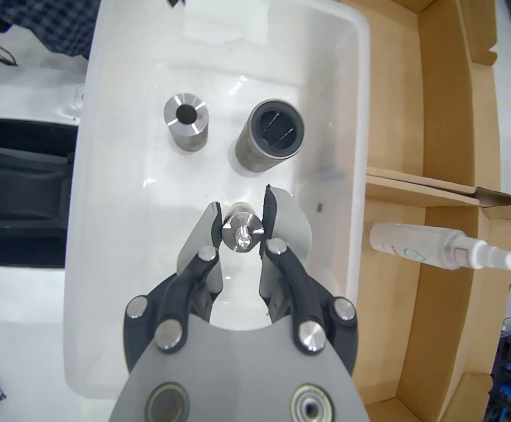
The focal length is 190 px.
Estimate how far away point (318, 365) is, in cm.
5.1
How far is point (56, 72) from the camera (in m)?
0.393
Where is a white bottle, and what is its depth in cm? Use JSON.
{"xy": [422, 244], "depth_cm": 18.3}
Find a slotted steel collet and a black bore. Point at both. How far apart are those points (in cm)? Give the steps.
Slotted steel collet: pixel (187, 121), depth ≈ 17.4 cm
Black bore: pixel (271, 133), depth ≈ 18.6 cm
Gap in the image plane ≈ 7.9 cm
Depth gap = 18.6 − 17.4 = 1.2 cm
Straight-line distance = √(gap in the image plane² + depth gap²) = √(7.9² + 1.2²) = 8.0 cm
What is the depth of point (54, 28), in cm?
30.9
